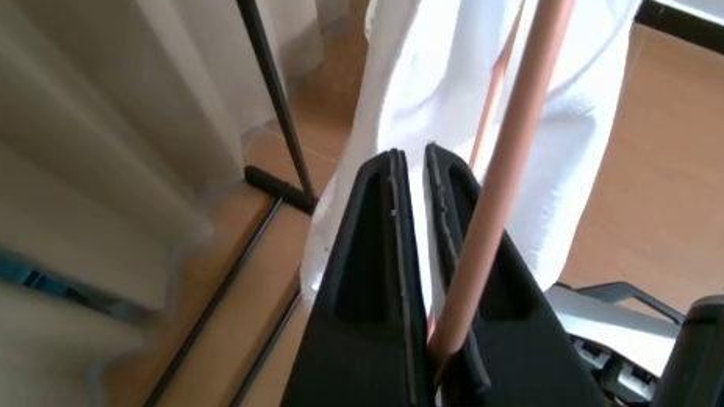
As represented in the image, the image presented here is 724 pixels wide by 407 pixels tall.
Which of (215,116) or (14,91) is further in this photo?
(215,116)

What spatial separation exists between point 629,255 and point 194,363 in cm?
107.3

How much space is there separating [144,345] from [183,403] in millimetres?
158

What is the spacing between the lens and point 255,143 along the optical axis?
1.369 meters

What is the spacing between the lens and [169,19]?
2.650 ft

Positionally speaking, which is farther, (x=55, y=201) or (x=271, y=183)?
(x=271, y=183)

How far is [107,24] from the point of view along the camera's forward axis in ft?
2.202

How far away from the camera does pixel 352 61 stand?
4.806 ft

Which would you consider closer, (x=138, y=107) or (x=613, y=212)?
(x=138, y=107)

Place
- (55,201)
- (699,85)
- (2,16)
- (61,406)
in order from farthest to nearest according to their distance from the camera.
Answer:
1. (699,85)
2. (61,406)
3. (55,201)
4. (2,16)

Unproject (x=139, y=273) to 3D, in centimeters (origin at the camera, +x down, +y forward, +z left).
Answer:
(14.3, 105.7, 45.8)

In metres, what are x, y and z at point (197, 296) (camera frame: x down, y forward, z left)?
(0.222, 1.222, 0.392)

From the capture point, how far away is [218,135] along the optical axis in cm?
110.4

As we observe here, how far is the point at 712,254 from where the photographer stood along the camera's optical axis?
4.017 feet

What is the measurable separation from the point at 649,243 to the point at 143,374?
125.2cm

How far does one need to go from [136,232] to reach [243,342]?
0.349m

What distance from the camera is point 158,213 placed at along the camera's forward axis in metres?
1.036

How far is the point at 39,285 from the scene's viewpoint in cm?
86.0

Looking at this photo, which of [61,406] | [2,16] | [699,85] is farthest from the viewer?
[699,85]

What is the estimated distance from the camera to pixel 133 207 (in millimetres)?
965

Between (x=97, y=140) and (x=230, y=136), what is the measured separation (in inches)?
17.27

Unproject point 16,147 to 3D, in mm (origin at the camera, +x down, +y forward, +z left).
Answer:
(-76, 688, 467)

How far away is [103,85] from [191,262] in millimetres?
591
